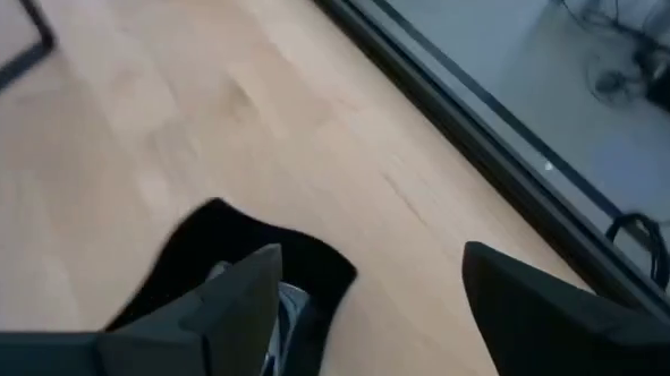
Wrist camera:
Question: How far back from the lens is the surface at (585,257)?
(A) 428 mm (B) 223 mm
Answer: (B) 223 mm

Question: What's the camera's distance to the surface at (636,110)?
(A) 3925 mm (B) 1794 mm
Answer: (B) 1794 mm

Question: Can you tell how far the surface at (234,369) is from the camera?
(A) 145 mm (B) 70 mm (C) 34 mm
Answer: (B) 70 mm

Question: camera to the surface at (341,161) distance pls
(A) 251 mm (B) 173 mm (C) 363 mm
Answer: (A) 251 mm

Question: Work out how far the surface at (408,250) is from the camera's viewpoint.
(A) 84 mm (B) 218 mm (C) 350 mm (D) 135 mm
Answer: (B) 218 mm

